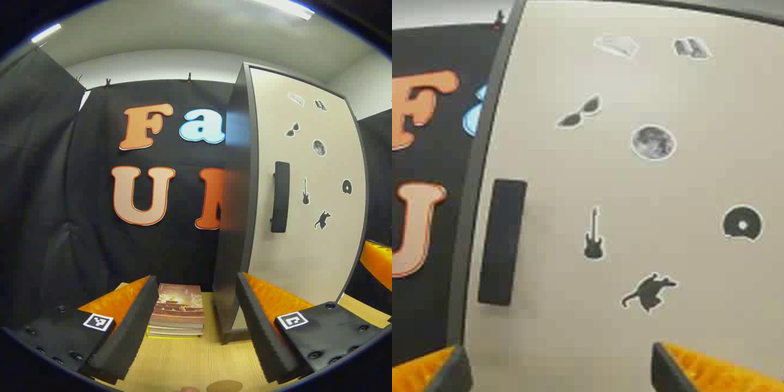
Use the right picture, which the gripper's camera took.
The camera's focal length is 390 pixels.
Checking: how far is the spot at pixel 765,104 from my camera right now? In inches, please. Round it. I'd say 15 inches.
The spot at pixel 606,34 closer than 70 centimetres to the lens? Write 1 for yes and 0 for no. 1
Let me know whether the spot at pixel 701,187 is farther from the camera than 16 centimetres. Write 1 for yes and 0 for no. 1
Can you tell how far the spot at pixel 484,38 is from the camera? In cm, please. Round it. 105 centimetres from the camera.
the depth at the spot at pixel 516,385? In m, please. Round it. The depth is 0.33 metres.
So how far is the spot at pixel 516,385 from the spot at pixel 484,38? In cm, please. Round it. About 109 centimetres apart.
